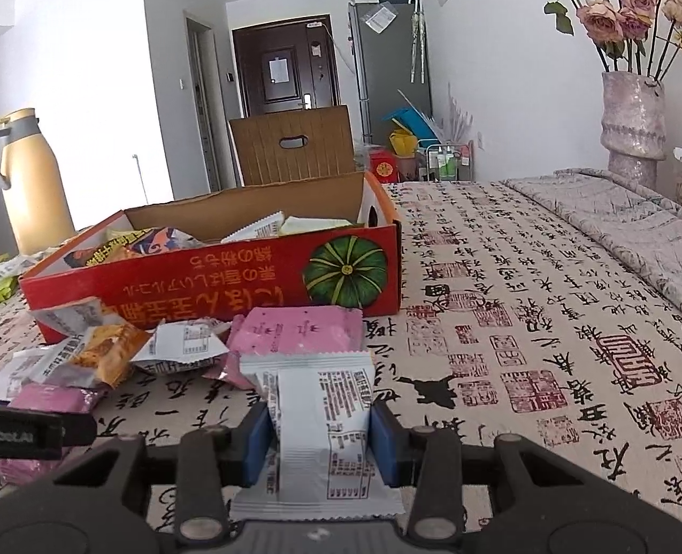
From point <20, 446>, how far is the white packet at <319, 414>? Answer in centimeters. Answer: 12.0 centimeters
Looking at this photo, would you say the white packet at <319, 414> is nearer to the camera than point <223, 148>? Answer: Yes
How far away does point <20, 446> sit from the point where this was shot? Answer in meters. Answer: 0.106 meters
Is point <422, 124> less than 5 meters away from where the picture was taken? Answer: Yes
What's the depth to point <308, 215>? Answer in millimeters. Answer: 485 millimeters
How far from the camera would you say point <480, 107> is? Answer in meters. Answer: 1.773 meters
